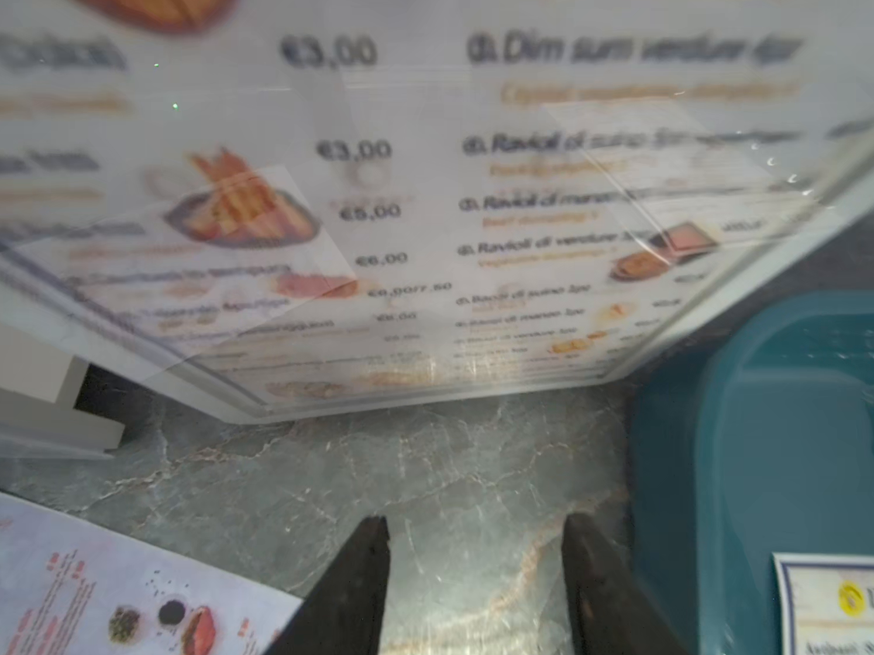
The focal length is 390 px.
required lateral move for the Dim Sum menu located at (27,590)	left
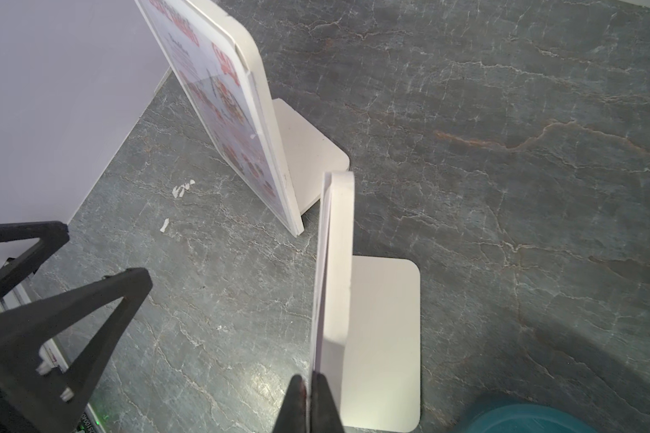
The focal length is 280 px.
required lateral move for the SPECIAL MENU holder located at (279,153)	left
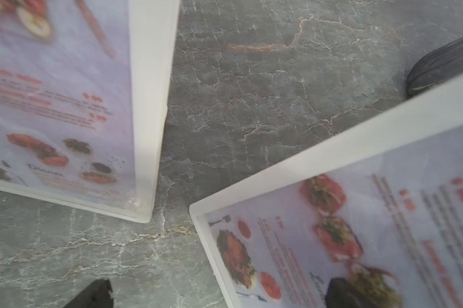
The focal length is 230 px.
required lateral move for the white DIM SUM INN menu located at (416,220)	right
